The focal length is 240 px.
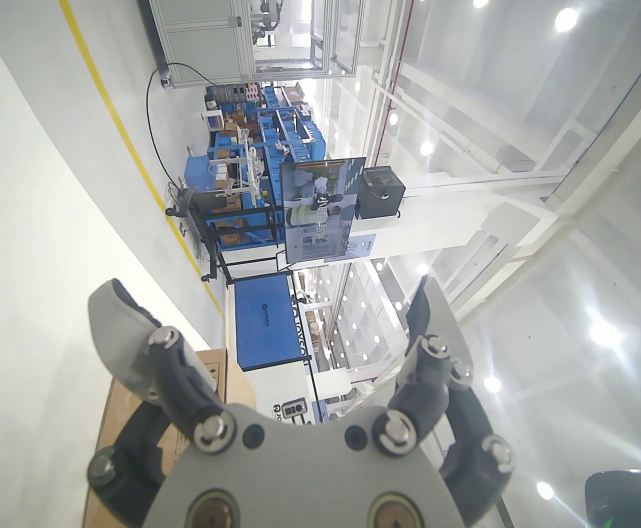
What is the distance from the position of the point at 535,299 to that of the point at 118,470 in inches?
239.69

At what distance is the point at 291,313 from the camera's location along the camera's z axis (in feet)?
11.98

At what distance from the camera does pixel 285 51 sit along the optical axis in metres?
3.00

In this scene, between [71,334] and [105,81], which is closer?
[71,334]

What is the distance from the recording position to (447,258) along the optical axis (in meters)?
5.17

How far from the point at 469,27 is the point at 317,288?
19.666 feet

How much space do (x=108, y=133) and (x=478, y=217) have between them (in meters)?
4.87

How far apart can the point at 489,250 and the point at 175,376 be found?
5741 millimetres

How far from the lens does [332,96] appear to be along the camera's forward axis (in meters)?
5.53

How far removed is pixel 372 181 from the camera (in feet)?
11.54

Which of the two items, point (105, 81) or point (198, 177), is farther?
point (198, 177)

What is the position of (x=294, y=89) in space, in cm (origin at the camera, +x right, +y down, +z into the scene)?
(-27.2, -418.4, 547.3)

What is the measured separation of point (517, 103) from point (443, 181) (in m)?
1.80

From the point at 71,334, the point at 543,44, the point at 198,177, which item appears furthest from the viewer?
the point at 543,44

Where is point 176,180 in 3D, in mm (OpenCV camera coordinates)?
(-1305, -884, 2362)

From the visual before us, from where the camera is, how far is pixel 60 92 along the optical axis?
3.240ft

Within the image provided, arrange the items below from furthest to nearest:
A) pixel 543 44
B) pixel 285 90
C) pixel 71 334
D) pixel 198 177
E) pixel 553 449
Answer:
1. pixel 285 90
2. pixel 553 449
3. pixel 543 44
4. pixel 198 177
5. pixel 71 334

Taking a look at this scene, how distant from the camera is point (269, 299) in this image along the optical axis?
3798mm

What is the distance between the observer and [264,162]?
12.021ft

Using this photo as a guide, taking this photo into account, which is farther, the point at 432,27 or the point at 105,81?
the point at 432,27

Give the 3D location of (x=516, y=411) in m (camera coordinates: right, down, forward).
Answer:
(4.063, 2.779, 4.333)

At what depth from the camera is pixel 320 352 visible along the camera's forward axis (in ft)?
21.18

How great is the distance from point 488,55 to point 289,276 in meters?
5.02
